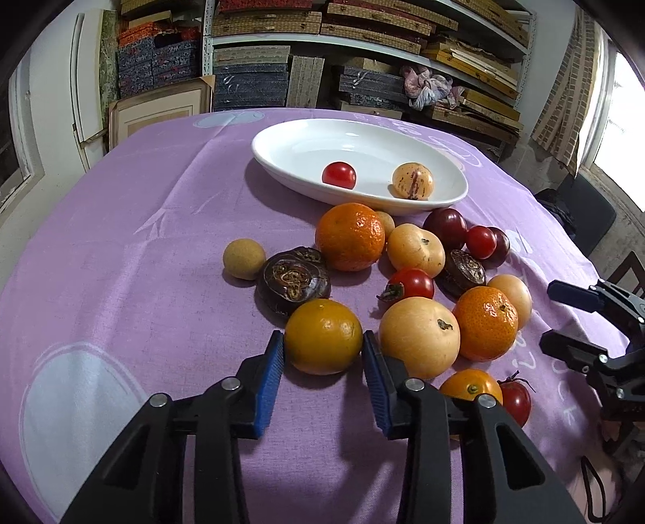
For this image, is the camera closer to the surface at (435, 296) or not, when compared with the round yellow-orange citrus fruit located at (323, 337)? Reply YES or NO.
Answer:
NO
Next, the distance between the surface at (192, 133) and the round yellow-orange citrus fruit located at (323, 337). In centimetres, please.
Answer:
Roughly 47.1 centimetres.
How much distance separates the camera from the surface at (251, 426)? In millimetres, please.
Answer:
Somewhere near 62 millimetres.
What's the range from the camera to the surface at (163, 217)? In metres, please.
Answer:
Estimated at 0.194 metres.
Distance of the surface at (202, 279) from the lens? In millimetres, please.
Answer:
The surface at (202, 279) sits about 155 millimetres away.
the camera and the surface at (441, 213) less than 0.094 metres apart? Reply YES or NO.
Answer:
NO
